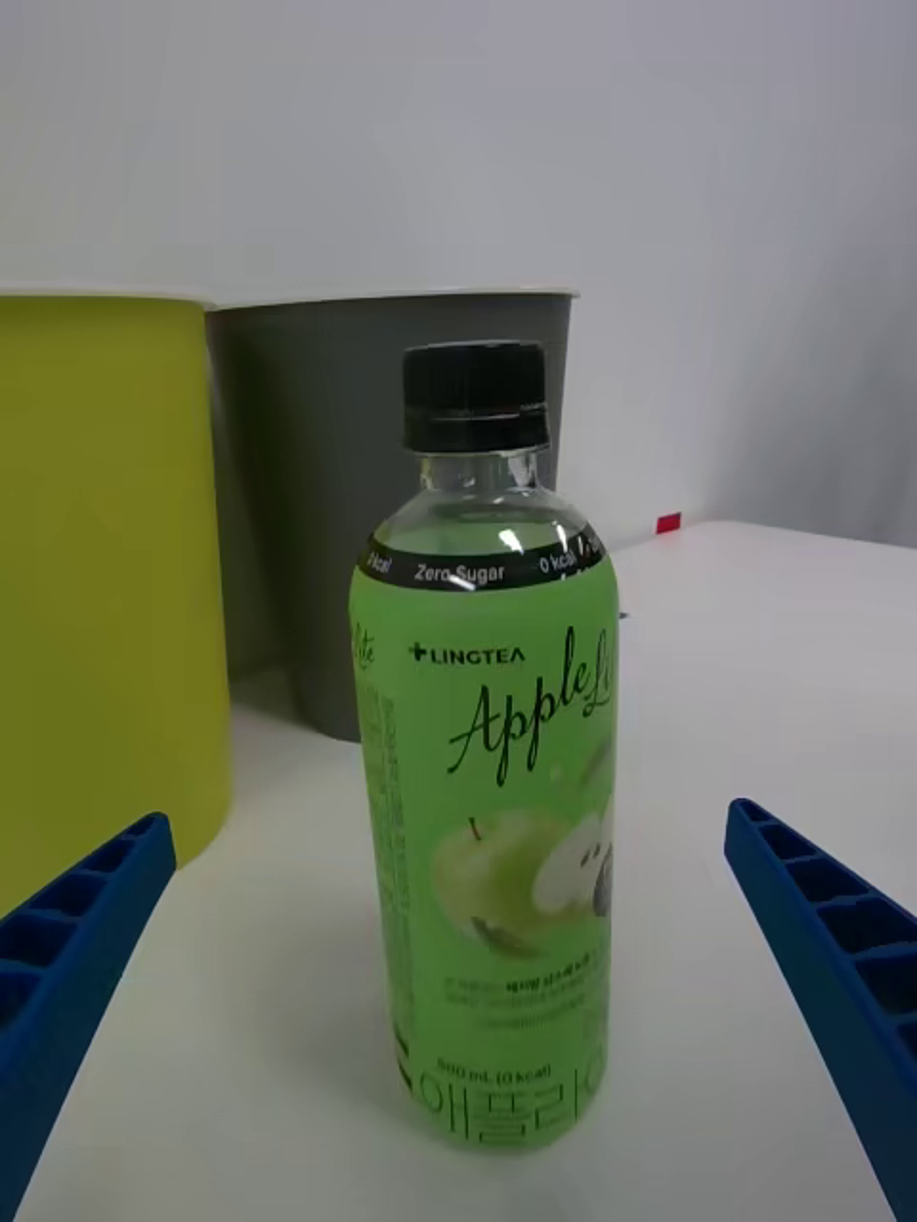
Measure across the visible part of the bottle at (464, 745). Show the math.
True size ~ 5.9 cm
Edges: (362, 745), (616, 745)
Apparent size = 616 - 362 = 254 px
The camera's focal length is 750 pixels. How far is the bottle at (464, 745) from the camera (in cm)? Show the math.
Depth = focal length * true size / apparent size = 750 * 5.9 / 254 = 17.4 cm
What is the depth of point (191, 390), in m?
0.288
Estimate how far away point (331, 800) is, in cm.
36.6
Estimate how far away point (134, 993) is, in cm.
26.1
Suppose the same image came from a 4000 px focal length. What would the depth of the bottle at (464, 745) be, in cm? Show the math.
Depth = focal length * true size / apparent size = 4000 * 5.9 / 254 = 92.9 cm
